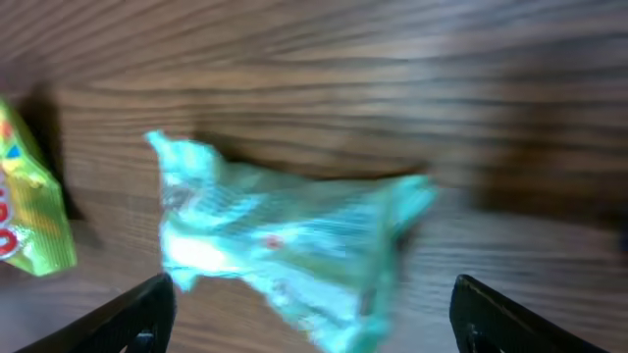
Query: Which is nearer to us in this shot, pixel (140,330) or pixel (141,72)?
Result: pixel (140,330)
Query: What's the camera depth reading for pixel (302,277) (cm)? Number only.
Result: 11.8
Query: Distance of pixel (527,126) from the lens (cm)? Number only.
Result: 10.4
